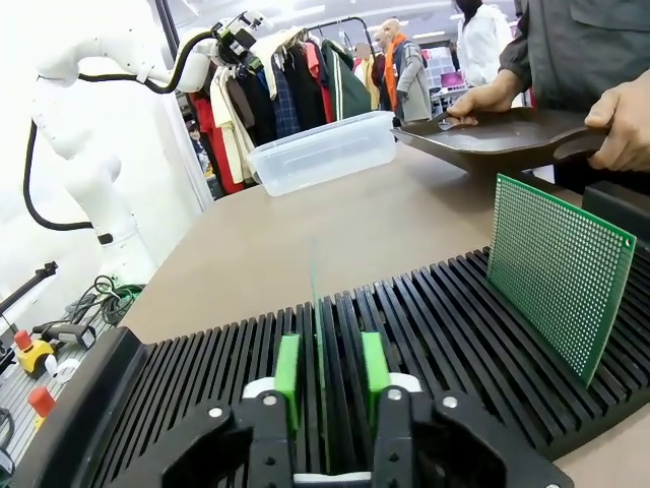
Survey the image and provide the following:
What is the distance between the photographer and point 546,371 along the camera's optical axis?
6.05 inches

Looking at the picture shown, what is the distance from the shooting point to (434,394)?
6.61 inches

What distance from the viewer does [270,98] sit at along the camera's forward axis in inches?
70.96

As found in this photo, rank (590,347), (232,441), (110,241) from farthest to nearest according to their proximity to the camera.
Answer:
1. (110,241)
2. (590,347)
3. (232,441)

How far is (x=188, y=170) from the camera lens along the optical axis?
202.9 centimetres

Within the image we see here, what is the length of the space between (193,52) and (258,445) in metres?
0.966

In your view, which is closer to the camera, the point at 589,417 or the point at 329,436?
the point at 589,417

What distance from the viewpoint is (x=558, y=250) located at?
16.1cm

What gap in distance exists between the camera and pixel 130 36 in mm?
723

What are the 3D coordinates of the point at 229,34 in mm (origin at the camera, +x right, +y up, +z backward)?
(-205, 466, -662)

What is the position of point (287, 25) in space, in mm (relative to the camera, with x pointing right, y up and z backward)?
(-616, 3698, -5132)

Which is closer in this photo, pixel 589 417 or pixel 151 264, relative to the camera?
pixel 589 417

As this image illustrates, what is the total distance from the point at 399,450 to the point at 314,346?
153mm

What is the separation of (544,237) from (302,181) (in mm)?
628

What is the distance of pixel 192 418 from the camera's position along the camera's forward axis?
10.1 cm

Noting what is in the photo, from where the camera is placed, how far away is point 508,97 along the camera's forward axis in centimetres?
60.4

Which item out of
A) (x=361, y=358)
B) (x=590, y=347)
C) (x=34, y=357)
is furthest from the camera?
(x=34, y=357)

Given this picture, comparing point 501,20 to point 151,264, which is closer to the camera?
point 151,264

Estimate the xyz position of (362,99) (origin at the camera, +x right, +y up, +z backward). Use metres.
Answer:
(0.185, 0.792, -1.757)

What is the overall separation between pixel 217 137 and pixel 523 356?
81.70 inches

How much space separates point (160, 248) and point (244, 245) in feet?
5.327

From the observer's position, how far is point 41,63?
601 mm

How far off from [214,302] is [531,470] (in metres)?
0.353
